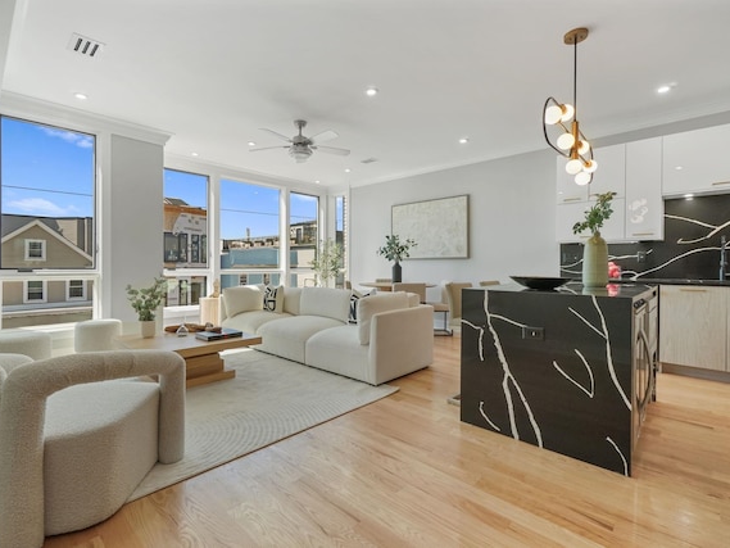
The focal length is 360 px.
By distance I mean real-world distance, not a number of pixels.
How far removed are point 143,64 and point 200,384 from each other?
2876mm

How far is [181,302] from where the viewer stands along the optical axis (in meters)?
5.94

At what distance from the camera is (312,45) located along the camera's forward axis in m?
2.83

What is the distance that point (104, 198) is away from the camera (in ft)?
14.5

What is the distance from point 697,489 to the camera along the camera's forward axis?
179 cm

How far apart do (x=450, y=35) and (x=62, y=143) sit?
15.2ft

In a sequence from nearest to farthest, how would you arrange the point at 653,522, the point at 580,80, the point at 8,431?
the point at 8,431, the point at 653,522, the point at 580,80

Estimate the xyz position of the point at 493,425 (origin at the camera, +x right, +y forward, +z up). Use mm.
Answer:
(845, 2363, -999)

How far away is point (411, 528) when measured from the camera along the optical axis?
151 cm

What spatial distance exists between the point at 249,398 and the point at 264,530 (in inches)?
58.8

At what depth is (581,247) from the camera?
4.65 meters

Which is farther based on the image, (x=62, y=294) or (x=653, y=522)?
(x=62, y=294)

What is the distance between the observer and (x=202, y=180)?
244 inches

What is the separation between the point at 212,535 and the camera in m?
1.46

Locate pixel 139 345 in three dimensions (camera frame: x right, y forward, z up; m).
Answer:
(-1.94, 3.04, -0.62)

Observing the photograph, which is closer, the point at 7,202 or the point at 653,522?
the point at 653,522

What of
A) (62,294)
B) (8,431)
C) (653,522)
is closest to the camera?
(8,431)

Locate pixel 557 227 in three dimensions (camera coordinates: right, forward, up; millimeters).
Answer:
(2509, 4686, 602)

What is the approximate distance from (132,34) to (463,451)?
3760 mm

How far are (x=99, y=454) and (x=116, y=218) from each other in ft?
12.9

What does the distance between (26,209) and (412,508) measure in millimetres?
5075

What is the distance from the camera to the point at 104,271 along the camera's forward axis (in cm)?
443

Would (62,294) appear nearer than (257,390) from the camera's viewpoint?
No
